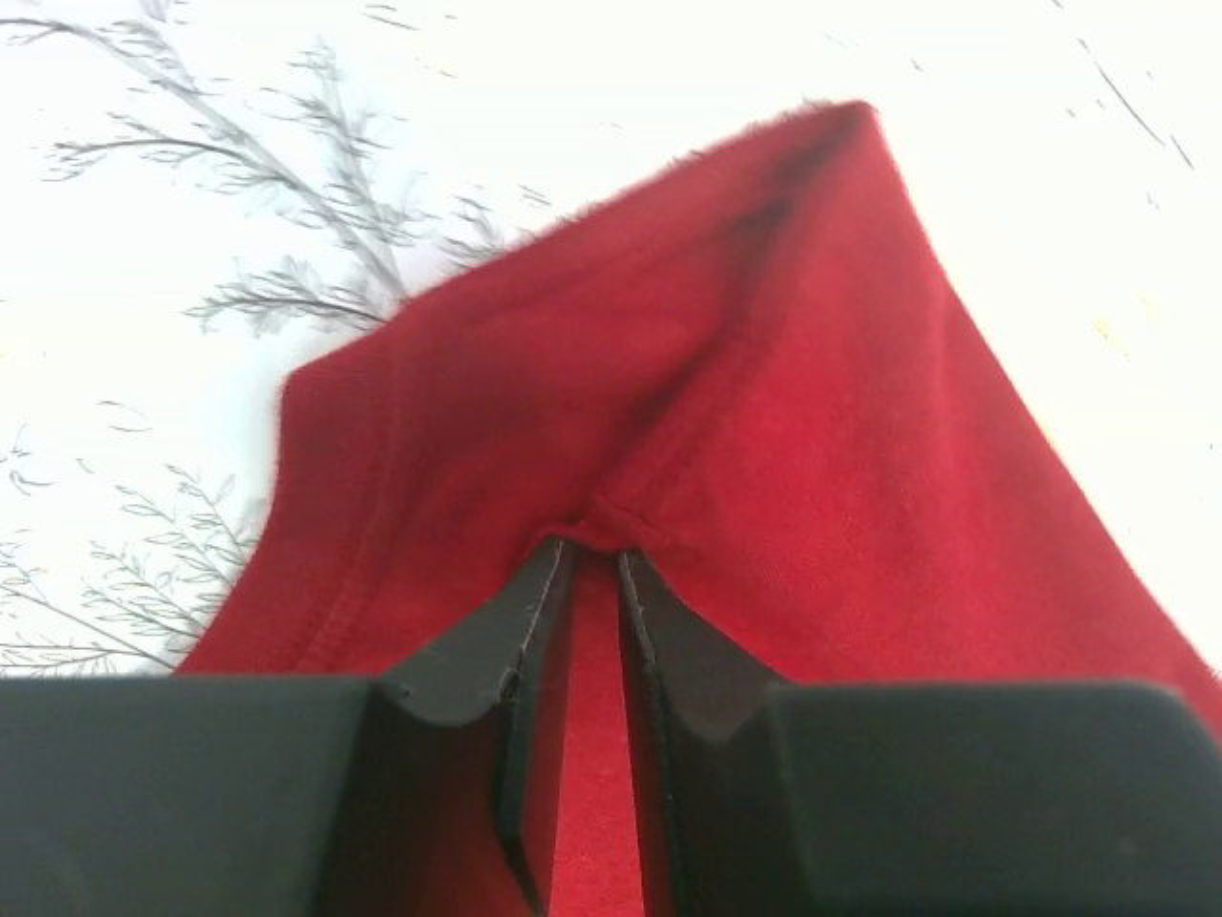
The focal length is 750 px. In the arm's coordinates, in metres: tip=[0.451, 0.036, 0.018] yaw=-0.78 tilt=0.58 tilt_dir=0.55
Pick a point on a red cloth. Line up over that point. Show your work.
Red cloth: pixel (732, 377)
Where the gripper would land: (587, 552)
Gap right in the picture: about 0.027 m
Gap up in the picture: about 0.035 m
Picture right, in the arm's axes = (cos(yaw), sin(yaw)) = (cos(-0.78), sin(-0.78)) = (0.711, -0.703)
Picture up, in the arm's axes = (-sin(yaw), cos(yaw)) = (0.703, 0.711)
Move = gap right * picture right + gap up * picture up = 0.027 * (0.711, -0.703) + 0.035 * (0.703, 0.711) = (0.044, 0.006) m
Target = tip + move = (0.451, 0.036) + (0.044, 0.006) = (0.495, 0.042) m
Length of the move = sqrt(0.044^2 + 0.006^2) = 0.044 m
Lined up before moving (within 0.02 m)? 0.044 >= 0.02, so no
